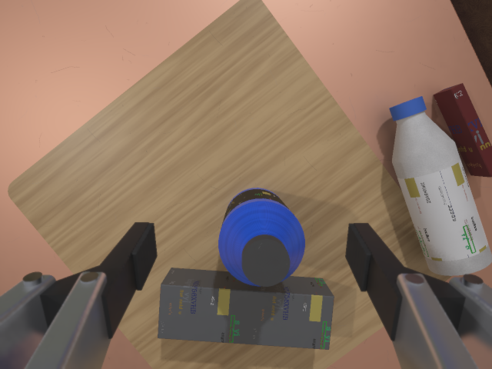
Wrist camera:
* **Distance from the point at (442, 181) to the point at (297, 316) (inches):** 7.0
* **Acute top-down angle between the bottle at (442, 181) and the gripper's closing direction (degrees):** 69
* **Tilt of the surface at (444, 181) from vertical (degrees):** 85
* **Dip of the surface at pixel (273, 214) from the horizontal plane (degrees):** 58
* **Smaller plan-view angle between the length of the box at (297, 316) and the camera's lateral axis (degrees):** 4
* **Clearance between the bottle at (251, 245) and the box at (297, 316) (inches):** 1.0
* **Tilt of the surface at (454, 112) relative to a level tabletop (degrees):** 90
